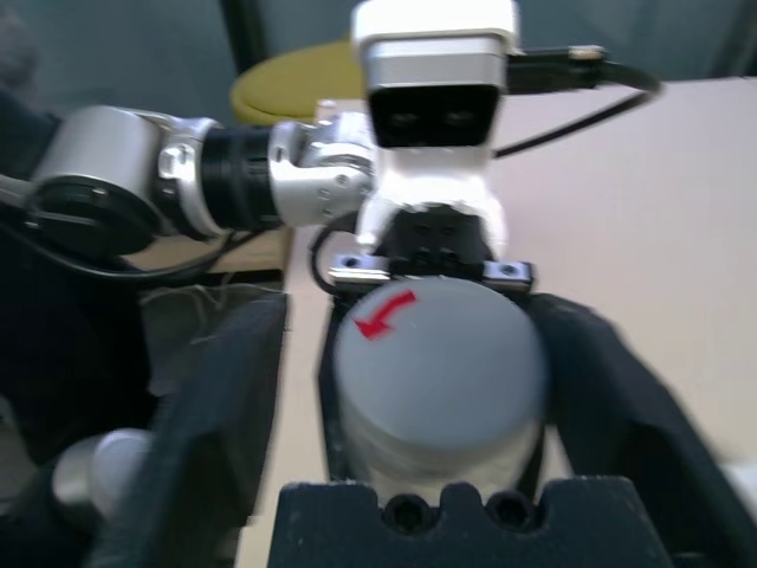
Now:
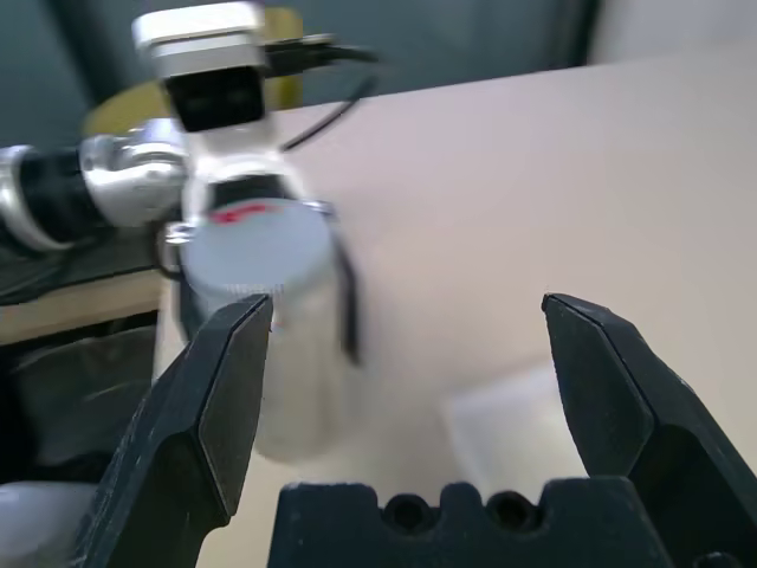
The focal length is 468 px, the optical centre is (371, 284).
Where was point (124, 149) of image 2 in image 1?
[315, 146]
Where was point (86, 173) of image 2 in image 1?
[272, 164]
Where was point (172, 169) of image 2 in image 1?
[361, 176]
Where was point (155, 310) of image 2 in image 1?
[265, 271]
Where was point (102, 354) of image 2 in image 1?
[211, 303]
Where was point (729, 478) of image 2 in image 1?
on the gripper
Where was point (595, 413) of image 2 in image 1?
on the gripper
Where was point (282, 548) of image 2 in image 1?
on the gripper
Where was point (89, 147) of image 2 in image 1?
[280, 135]
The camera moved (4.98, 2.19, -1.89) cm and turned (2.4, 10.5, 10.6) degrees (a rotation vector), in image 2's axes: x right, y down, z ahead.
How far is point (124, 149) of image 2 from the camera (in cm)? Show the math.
Same point in image 1: (315, 146)
Lens distortion: small
With the camera's turn undone = (315, 146) rotated by (-2.4, -10.5, -10.6) degrees = (203, 182)
Parallax in x = 203 - 124 = 79 px
Pixels from centre = 203 - 371 = -168 px
Depth = (focal length * move right - pixels from centre * move ahead) / parallax = (468 * 4.98 - (-168) * (-1.89)) / 79 = (2330.64 - 317.52) / 79 = 2013.12 / 79 = 25.5 cm
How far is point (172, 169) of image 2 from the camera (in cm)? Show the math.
Same point in image 1: (361, 176)
Lens distortion: small
With the camera's turn undone = (361, 176) rotated by (-2.4, -10.5, -10.6) degrees = (256, 206)
Parallax in x = 256 - 172 = 84 px
Pixels from centre = 256 - 371 = -115 px
Depth = (focal length * move right - pixels from centre * move ahead) / parallax = (468 * 4.98 - (-115) * (-1.89)) / 84 = (2330.64 - 217.35) / 84 = 2113.29 / 84 = 25.2 cm
